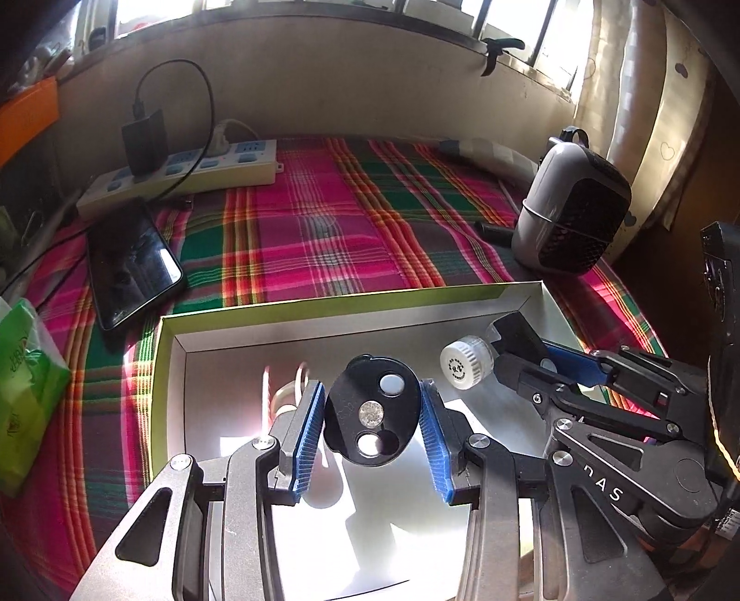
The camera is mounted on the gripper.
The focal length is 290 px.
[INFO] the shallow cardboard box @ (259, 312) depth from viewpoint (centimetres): 13.1
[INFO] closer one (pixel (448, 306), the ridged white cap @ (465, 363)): ridged white cap @ (465, 363)
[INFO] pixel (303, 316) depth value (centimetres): 14.2
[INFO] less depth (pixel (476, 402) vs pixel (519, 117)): pixel (476, 402)
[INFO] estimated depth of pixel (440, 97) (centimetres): 34.8
